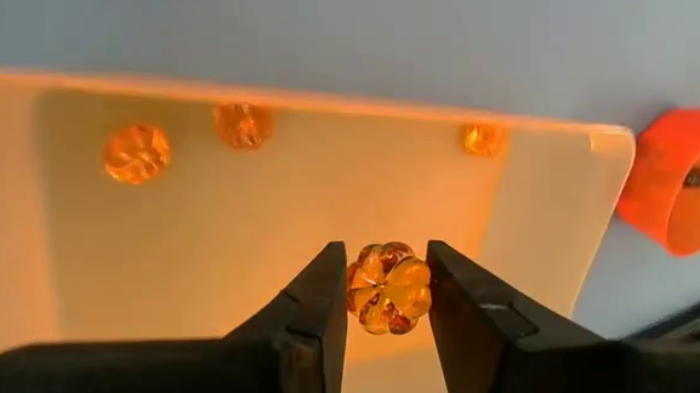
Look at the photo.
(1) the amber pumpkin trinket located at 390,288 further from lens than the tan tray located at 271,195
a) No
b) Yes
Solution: a
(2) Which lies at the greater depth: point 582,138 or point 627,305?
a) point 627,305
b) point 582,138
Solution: a
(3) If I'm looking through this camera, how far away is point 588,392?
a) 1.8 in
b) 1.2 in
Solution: a
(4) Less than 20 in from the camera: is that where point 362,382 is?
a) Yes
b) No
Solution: a
